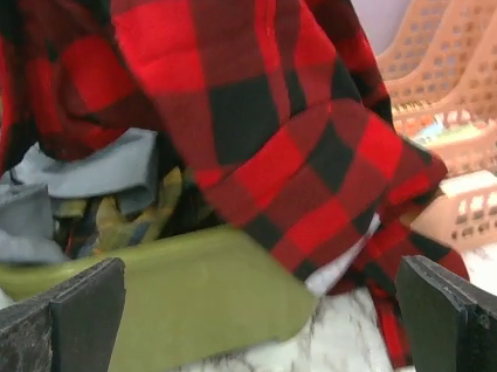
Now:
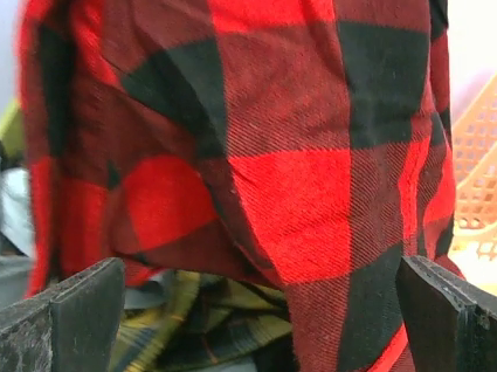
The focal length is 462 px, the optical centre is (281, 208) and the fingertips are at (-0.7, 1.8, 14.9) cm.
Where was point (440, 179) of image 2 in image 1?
[300, 26]
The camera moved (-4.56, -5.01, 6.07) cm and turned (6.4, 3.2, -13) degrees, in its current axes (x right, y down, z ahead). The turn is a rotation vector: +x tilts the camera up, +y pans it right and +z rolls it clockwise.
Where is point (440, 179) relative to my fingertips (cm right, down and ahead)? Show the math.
Match in image 1: (300, 26)
Lens distortion: small
Without the rotation = (300, 26) rotated by (-6.4, -3.2, 13) degrees = (307, 89)
Parallax in x = 307 - 440 = -133 px
Pixels from centre = 307 - 281 = 26 px
Depth = (focal length * move right - pixels from centre * move ahead) / parallax = (462 * (-4.56) - 26 * 6.07) / (-133) = (-2106.72 - 157.82) / (-133) = -2264.54 / (-133) = 17.0 cm
Right of the camera = (x - centre x) * depth / focal length = (440 - 281) * 17.0 / 462 = 5.9 cm
Down from the camera = (y - centre y) * depth / focal length = (179 - 208) * 17.0 / 462 = -1.1 cm
Offset = (right, down, depth) - fingertips = (5.9, -1.1, 17.0) - (-0.7, 1.8, 14.9) = (6.6, -2.9, 2.1) cm
Would the fingertips close on that exact spot? no
